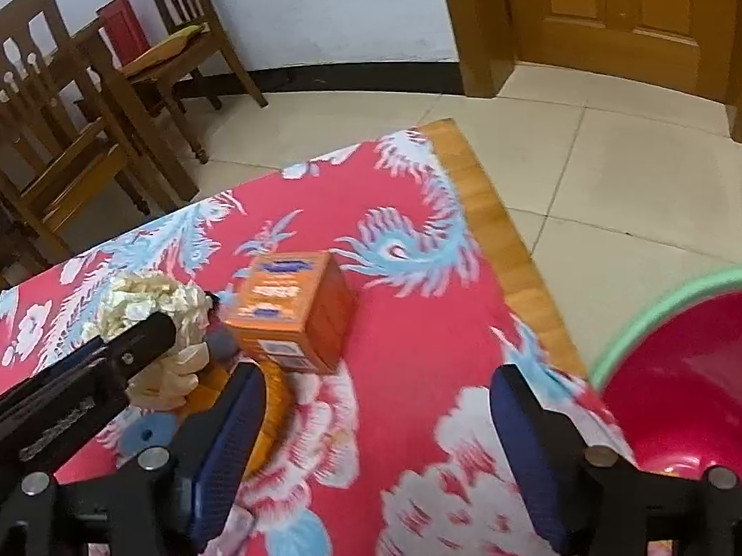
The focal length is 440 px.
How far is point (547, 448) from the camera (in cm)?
7.9
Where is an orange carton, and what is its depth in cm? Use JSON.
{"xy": [290, 315], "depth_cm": 19.7}
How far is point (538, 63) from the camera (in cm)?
139.3
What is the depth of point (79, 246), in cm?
155.0
